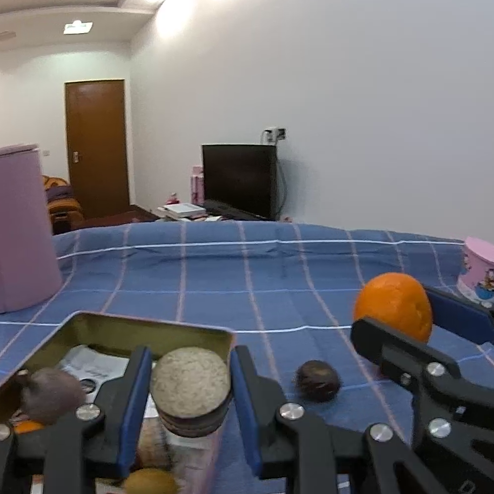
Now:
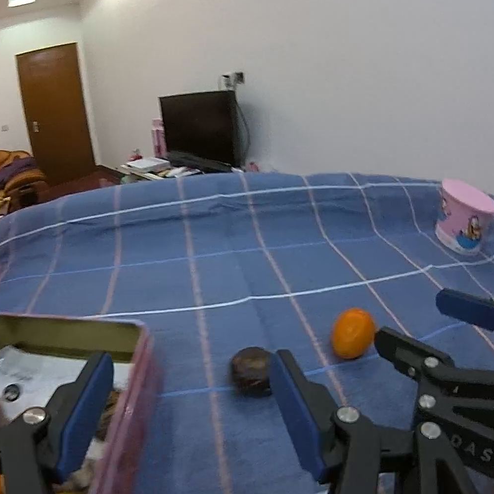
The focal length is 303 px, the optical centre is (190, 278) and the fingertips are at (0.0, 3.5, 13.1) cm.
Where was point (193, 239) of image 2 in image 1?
[251, 276]
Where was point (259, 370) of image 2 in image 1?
[324, 376]
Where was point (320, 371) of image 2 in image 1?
[364, 386]
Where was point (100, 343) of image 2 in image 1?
[182, 349]
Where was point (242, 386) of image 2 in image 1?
[308, 390]
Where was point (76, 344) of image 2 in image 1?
[154, 349]
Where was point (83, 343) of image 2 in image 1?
[162, 348]
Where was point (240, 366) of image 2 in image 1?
[308, 372]
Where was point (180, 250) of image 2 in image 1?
[240, 285]
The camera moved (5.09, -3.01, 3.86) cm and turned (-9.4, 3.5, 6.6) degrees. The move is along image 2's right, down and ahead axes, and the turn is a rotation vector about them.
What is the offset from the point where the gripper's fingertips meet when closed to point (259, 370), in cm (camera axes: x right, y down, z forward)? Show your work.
Same point in image 1: (324, 376)
Lens distortion: too large to triangulate
Depth: about 18.4 cm
Right of the camera: about 4.4 cm
Down from the camera: about 5.9 cm
Offset = (right, down, depth) - fingertips = (4.4, 5.9, 18.4) - (0.0, 3.5, 13.1) = (4.4, 2.4, 5.3) cm
If I closed now, would that point be between the fingertips? no
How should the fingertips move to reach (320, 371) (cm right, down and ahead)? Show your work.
Same point in image 1: (364, 386)
Lens distortion: too large to triangulate
Depth: about 20.0 cm
Right of the camera: about 9.6 cm
Down from the camera: about 6.8 cm
Offset = (right, down, depth) - fingertips = (9.6, 6.8, 20.0) - (0.0, 3.5, 13.1) = (9.6, 3.3, 6.9) cm
If I closed now, would that point be between the fingertips? no
